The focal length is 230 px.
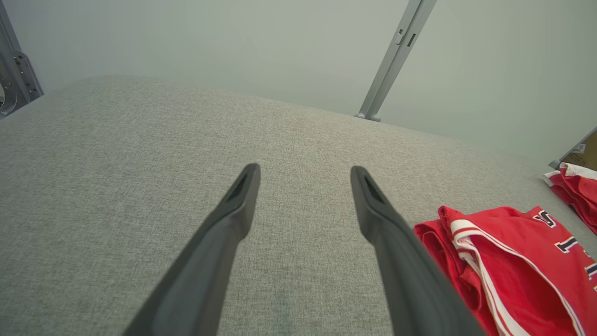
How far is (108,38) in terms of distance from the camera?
51.6 cm

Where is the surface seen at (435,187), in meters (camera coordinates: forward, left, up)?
(0.295, -0.180, -0.032)

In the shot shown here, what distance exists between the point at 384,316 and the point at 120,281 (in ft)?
0.61

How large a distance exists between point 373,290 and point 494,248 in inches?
4.81

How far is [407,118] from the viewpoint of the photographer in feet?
2.43

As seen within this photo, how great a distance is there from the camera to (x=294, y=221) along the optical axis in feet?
0.67

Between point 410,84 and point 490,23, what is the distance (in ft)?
0.79

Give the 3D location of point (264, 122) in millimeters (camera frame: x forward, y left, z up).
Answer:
(315, 45, 55)

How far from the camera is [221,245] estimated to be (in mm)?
71

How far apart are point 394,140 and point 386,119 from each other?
1.358ft

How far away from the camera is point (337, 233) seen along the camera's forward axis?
209 mm

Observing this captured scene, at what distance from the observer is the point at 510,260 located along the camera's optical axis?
7.72 inches

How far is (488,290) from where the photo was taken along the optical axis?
0.17m

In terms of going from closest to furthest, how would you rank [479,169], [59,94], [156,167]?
1. [156,167]
2. [59,94]
3. [479,169]

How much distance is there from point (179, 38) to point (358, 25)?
0.44m

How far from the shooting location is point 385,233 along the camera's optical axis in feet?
0.25

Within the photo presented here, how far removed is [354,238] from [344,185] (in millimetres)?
65

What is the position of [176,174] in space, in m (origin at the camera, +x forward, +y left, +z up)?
(0.213, 0.113, -0.011)

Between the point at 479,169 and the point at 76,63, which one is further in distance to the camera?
the point at 76,63

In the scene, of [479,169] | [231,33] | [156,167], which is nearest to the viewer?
[156,167]

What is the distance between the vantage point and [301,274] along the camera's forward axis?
0.17 metres
